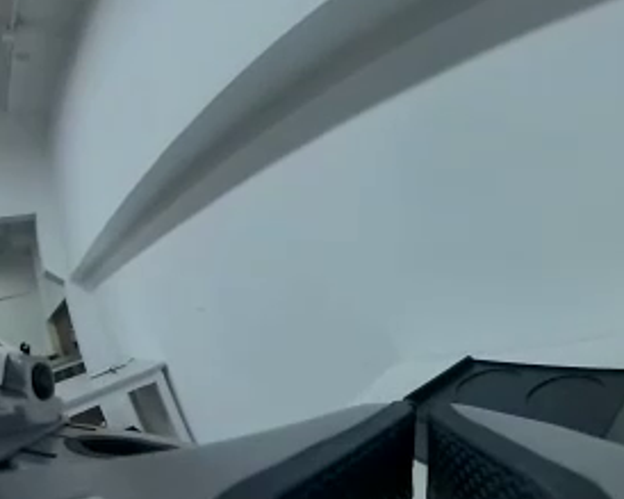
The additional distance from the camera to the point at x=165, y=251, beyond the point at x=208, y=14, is 30.9 inches.
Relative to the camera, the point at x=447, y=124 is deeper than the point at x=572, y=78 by 7.1 inches.
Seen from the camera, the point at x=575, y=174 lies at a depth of 17.6 inches.
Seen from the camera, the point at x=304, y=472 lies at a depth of 2.8 inches.
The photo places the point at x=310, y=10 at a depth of 23.4 inches.
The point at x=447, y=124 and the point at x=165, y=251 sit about 55.9 inches from each other.
